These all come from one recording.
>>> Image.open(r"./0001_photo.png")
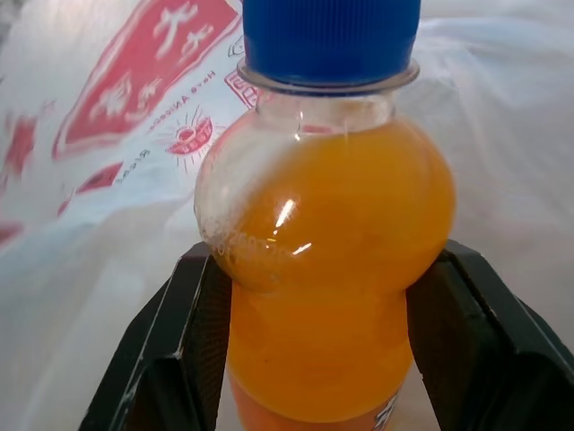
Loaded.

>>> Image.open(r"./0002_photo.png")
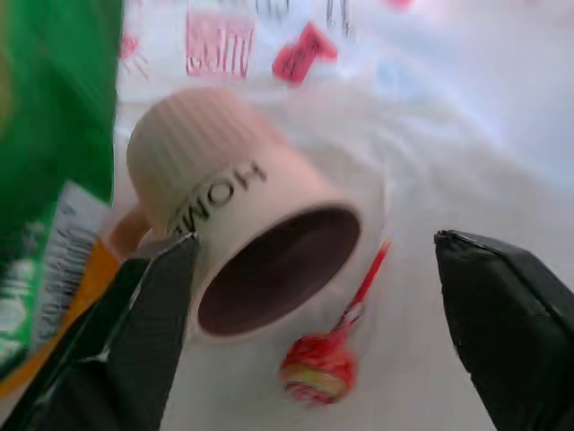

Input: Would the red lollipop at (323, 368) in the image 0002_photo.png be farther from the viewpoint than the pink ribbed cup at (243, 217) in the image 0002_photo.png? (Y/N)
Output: Y
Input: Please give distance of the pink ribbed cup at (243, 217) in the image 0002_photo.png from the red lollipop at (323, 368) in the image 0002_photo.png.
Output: ~7.6 cm
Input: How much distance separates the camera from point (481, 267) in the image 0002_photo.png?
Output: ~7.6 cm
